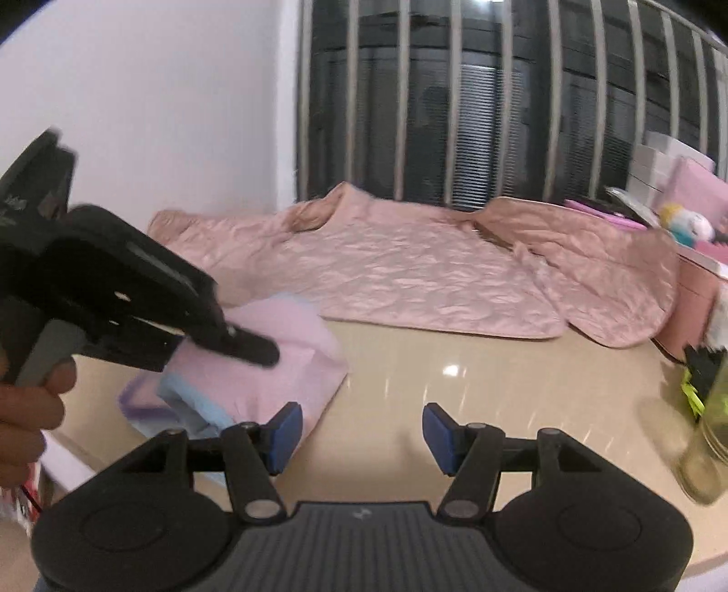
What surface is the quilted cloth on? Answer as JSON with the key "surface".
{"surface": "table"}
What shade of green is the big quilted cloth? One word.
Pink
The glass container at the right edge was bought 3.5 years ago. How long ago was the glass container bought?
3.5 years ago
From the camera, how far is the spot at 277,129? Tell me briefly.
Depth: 91 centimetres.
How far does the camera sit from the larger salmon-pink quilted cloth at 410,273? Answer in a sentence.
The larger salmon-pink quilted cloth at 410,273 sits about 51 centimetres away.
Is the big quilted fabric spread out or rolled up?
Spread out, somewhat rumpled
